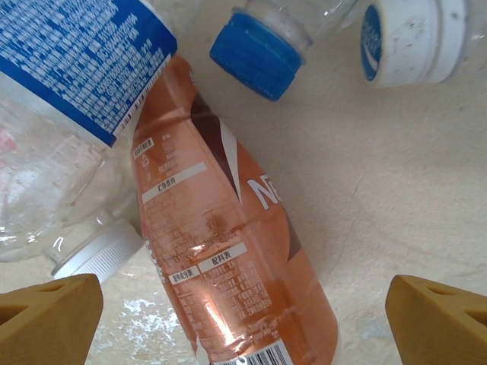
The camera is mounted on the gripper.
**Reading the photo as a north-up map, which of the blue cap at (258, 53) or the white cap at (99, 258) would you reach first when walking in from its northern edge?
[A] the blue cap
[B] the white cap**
A

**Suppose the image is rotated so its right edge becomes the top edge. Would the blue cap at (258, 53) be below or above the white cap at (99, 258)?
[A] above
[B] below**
A

